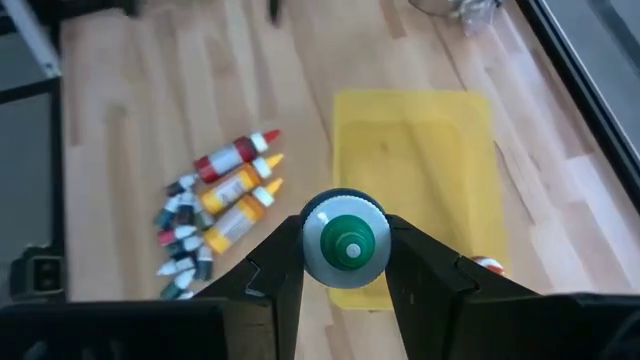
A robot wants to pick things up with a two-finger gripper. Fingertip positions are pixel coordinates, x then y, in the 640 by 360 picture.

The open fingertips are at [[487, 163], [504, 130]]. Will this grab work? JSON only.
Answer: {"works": false, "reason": "misses"}

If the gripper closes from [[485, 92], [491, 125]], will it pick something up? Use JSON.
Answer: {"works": false, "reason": "slips"}

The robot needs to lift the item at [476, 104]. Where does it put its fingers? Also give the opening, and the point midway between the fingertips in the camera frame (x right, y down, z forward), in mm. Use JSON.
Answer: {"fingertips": [[411, 123], [412, 88]], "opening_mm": 52, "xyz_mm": [122, -93, 420]}

